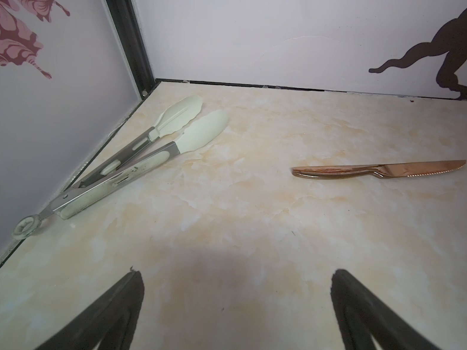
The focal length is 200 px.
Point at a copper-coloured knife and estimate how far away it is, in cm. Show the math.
Position in the image: (416, 168)
Endpoints: (292, 174), (460, 167)
Apparent size = sqrt((460 - 292)^2 + (174 - 167)^2) = 168 px
True size: about 20.6 cm
Distance = focal length * true size / apparent size = 200 * 20.6 / 168 = 24.5 cm
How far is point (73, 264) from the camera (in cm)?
17.9
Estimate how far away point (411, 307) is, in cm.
15.5
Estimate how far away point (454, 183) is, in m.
0.232
